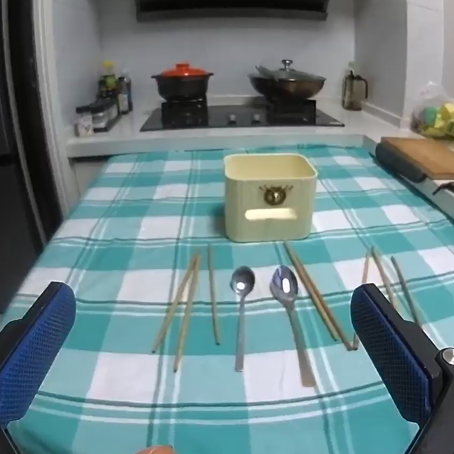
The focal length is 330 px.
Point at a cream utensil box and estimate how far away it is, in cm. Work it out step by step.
Location: (268, 189)
Opposite edges: (225, 198), (314, 196)
Size in the image = sqrt((314 - 225)^2 + (198 - 196)^2) = 89 px
Physical size ≈ 15.6 cm
Distance from the camera = focal length * physical size / size in the image = 330 * 15.6 / 89 = 57.8 cm
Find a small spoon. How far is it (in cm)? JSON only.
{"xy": [241, 282], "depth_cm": 47.1}
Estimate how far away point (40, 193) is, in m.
1.041
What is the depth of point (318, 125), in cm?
114.7
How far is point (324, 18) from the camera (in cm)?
134.6
